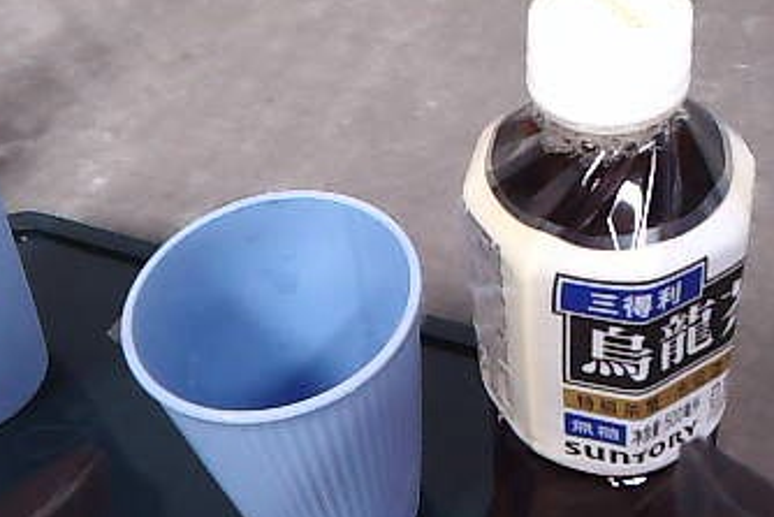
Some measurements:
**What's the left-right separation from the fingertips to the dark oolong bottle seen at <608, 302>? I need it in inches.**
1.7 inches to the right

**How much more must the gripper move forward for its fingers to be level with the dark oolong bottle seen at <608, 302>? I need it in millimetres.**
approximately 83 millimetres

